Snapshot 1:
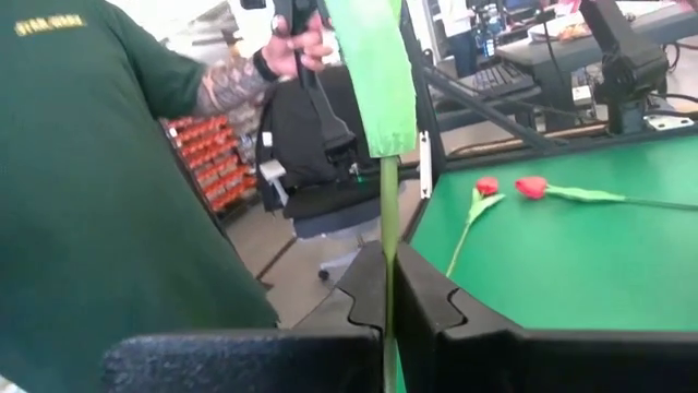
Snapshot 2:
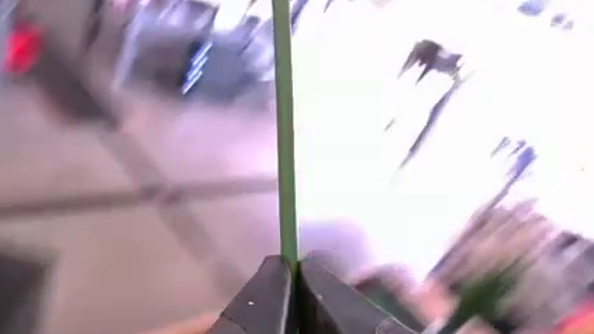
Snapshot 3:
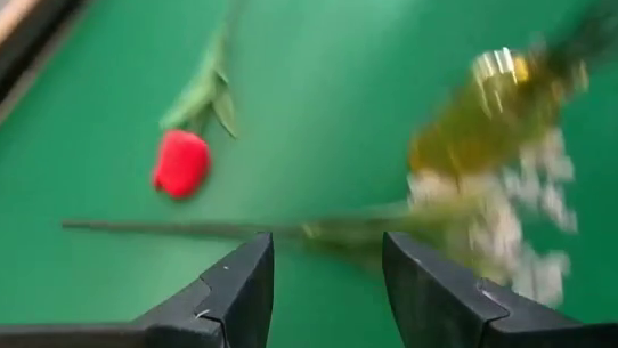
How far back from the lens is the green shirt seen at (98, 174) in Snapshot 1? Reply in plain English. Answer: Maybe 372 millimetres.
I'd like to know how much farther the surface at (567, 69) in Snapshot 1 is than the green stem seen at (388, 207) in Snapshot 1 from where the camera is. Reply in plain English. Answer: Approximately 829 millimetres.
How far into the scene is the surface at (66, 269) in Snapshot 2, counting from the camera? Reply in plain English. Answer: Estimated at 1662 millimetres.
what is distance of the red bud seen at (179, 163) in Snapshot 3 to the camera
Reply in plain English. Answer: Roughly 252 millimetres.
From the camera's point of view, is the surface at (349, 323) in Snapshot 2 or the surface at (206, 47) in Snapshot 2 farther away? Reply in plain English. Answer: The surface at (206, 47) in Snapshot 2, I'd say.
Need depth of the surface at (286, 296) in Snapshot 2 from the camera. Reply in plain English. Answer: The camera is 82 millimetres from the surface at (286, 296) in Snapshot 2.
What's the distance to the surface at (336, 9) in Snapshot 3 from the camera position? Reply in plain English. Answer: It's about 368 millimetres away.
